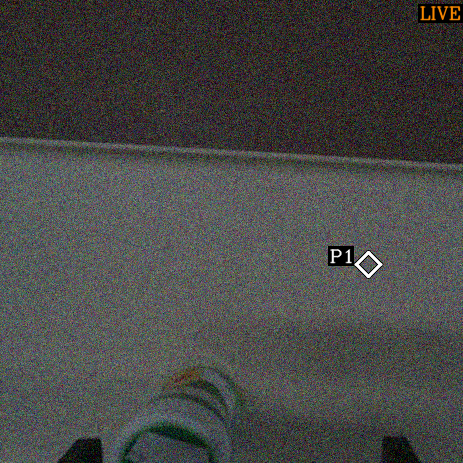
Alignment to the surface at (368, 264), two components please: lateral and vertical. Right 65 millimeters and up 44 millimeters.
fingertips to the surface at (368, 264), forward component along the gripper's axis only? 138 millimeters.
